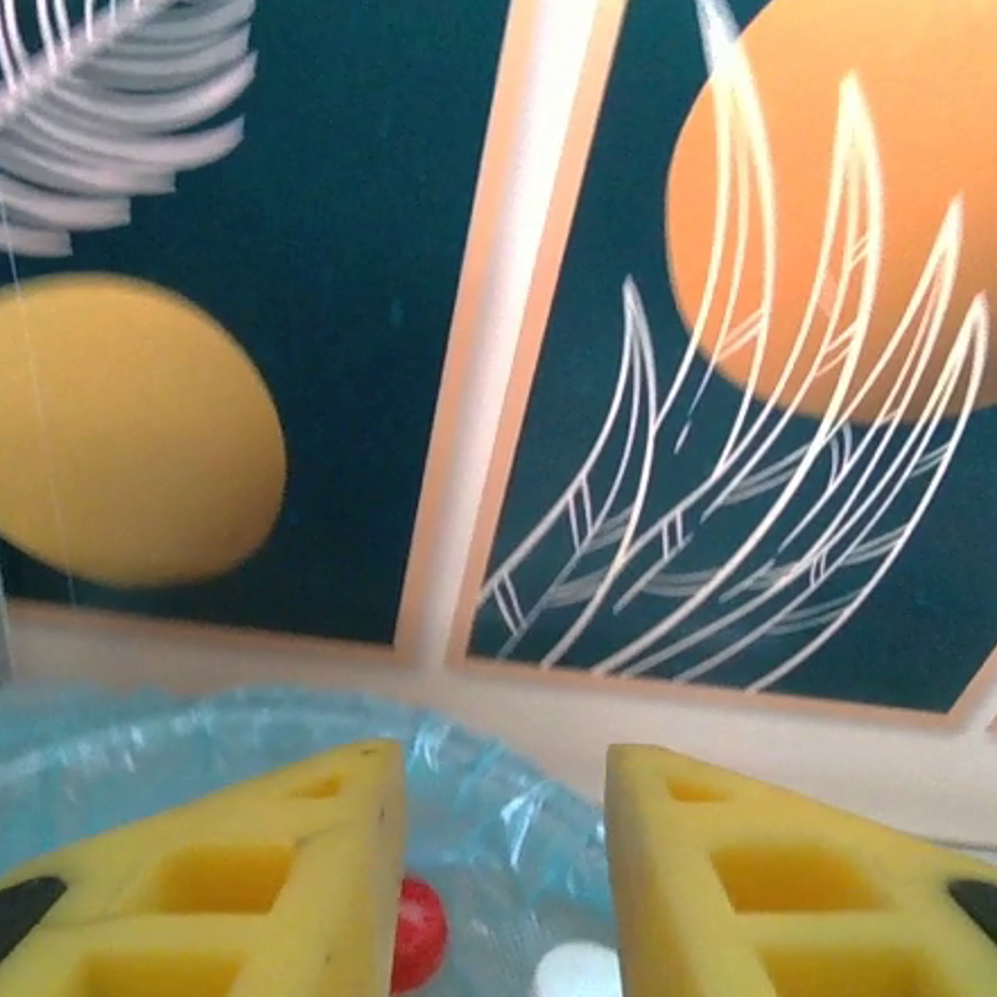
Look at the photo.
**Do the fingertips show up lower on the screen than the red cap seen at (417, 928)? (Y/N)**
N.

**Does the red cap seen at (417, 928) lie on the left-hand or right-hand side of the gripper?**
For the red cap seen at (417, 928), it's left.

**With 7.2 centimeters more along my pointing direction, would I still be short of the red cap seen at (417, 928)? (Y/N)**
Y

